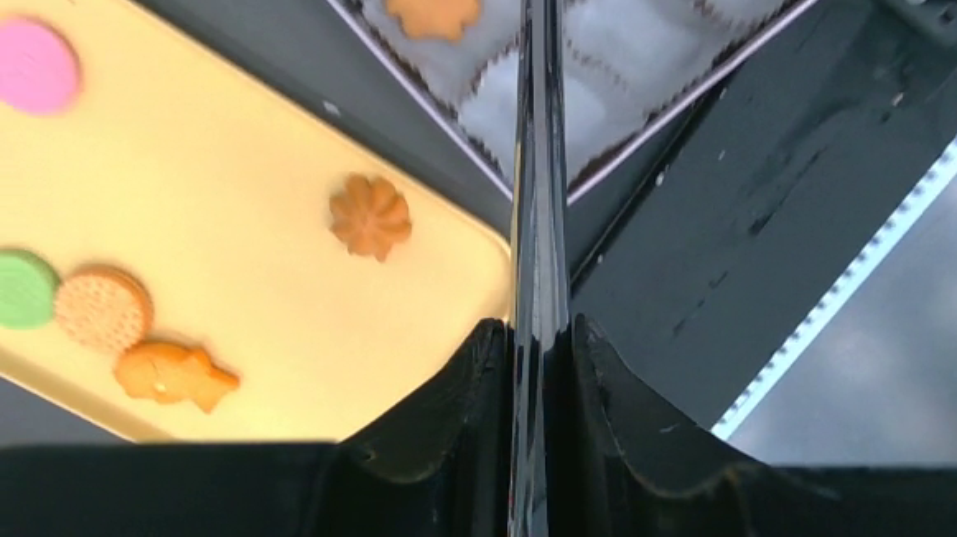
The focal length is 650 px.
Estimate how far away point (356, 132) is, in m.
0.33
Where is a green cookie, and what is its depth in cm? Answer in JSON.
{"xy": [27, 275], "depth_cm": 33.7}
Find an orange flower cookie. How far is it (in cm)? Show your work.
Position in the image: (371, 213)
Edge pixels: (344, 188), (394, 245)
Size in pixels = √((394 − 344)² + (245 − 188)²) = 76 px
True size ≈ 3.9 cm
Depth = focal length × true size / size in pixels = 650 × 3.9 / 76 = 33.4 cm
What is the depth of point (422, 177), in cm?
33.4
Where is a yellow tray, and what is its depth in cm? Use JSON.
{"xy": [182, 177], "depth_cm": 32.9}
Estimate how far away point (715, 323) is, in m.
0.35
